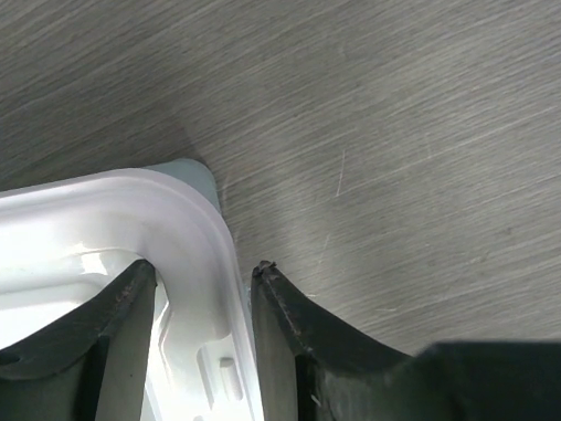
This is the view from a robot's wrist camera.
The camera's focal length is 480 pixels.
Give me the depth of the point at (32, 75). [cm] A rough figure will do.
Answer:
26 cm
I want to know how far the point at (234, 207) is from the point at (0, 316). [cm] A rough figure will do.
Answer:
16 cm
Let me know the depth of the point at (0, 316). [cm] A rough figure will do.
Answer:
15 cm
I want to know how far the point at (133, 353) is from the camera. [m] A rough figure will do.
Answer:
0.10 m
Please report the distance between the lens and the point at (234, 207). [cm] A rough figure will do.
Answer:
29 cm
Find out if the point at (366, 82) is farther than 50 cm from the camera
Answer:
no
